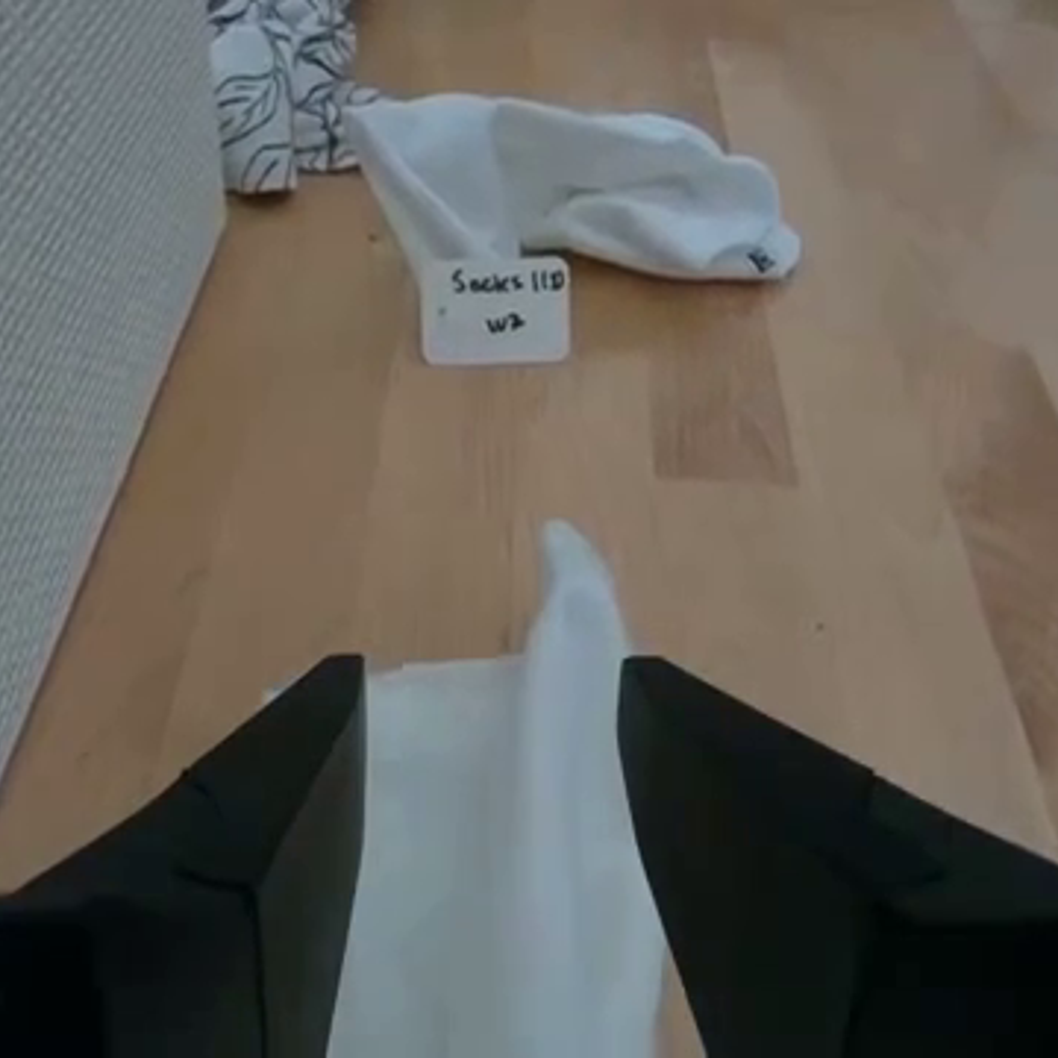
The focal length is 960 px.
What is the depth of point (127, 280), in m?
0.283
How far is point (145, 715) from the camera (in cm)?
23.7
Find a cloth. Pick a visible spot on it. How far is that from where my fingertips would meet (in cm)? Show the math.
Where the fingertips would meet: pixel (498, 705), depth ≈ 11.0 cm
Cloth: pixel (504, 174), depth ≈ 32.2 cm
Forward = object depth − fingertip depth = 32.2 − 11.0 = 21.2 cm
Right of the fingertips ≈ 2.2 cm
Down from the fingertips ≈ -14.3 cm
Distance = √(forward² + right² + down²) = √(21.2² + 2.2² + (-14.3)²) = 25.7 cm
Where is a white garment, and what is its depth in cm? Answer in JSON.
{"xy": [504, 953], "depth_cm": 18.7}
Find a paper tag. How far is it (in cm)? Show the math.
Location: (498, 304)
Edges: (421, 310), (568, 310)
Size in pixels = 568 − 421 = 147 px
True size ≈ 4.9 cm
Distance from the camera = focal length × true size ÷ size in pixels = 960 × 4.9 ÷ 147 = 32.0 cm
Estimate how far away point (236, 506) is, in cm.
27.9
